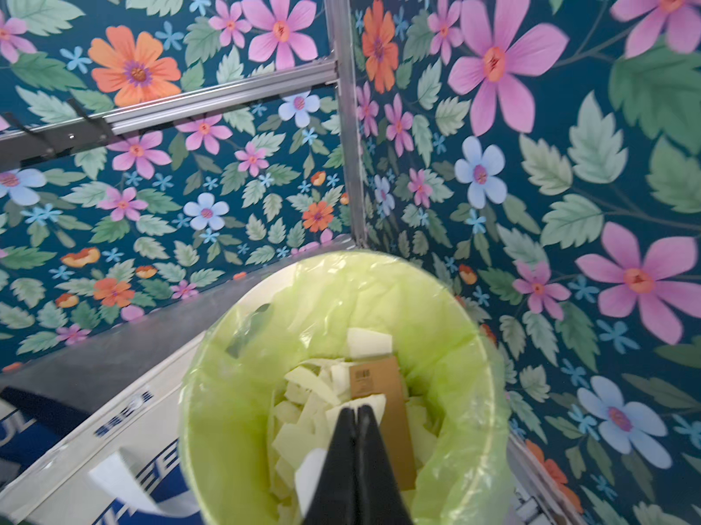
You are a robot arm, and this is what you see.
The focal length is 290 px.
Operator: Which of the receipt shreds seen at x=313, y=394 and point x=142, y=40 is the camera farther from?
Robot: That's point x=142, y=40.
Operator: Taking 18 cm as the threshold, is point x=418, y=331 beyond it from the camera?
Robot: yep
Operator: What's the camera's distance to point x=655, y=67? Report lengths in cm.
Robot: I'd estimate 19.2 cm.
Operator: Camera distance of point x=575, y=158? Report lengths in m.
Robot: It's about 0.260 m away.
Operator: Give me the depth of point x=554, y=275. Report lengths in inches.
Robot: About 12.8 in from the camera.
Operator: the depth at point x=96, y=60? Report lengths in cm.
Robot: The depth is 42.9 cm.
